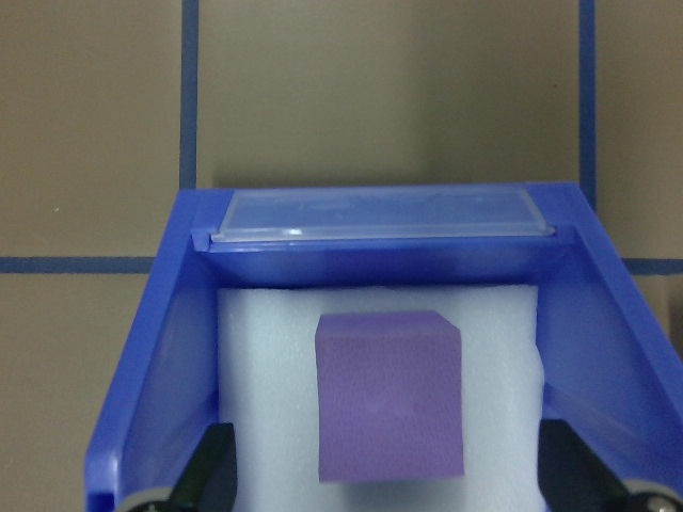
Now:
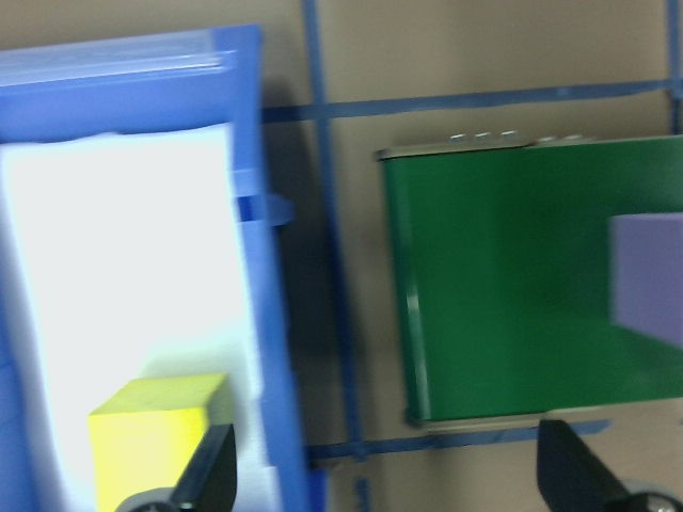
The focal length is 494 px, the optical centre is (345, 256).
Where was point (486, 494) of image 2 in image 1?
out of view
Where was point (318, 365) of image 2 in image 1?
out of view
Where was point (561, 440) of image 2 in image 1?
on the gripper
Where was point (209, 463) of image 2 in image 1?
on the gripper
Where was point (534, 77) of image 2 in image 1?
out of view
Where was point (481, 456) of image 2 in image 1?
out of view
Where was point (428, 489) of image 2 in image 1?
out of view
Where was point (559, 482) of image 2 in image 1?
on the gripper
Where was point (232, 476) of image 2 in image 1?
on the gripper
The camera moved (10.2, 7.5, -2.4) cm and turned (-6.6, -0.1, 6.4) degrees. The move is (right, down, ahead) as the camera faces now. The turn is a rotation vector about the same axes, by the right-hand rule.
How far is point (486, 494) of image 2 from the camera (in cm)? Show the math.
In image 1: out of view, so can't triangulate
Estimated depth ≈ 35.2 cm
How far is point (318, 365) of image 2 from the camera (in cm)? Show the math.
In image 1: out of view, so can't triangulate
Estimated depth ≈ 34.0 cm
